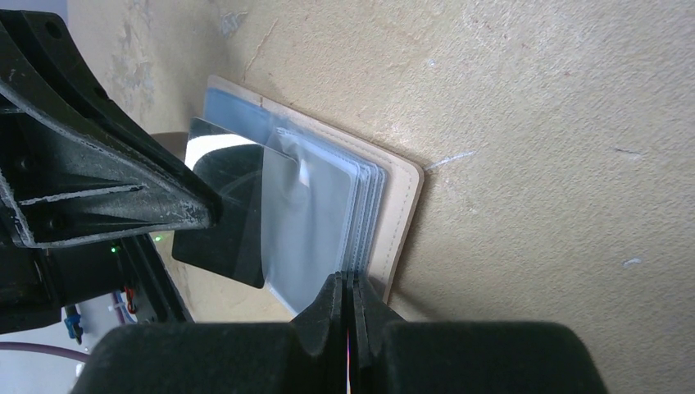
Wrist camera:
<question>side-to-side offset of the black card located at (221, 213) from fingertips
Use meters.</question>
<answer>It comes to 0.065 m to the left.</answer>
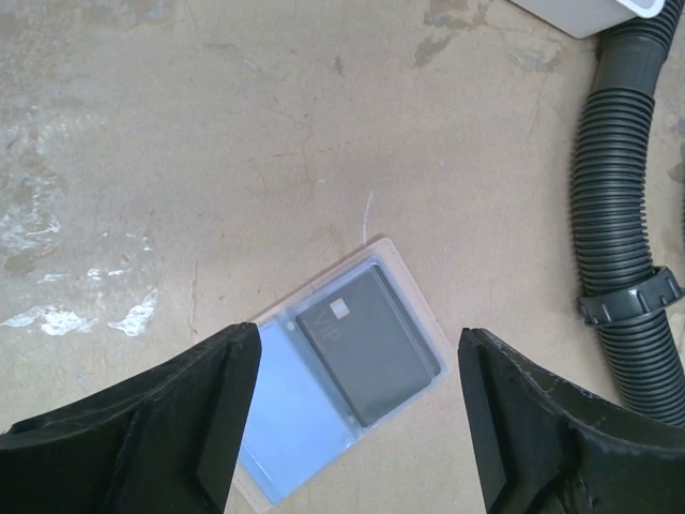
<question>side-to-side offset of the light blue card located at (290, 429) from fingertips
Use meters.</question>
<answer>It comes to 0.049 m to the left.</answer>
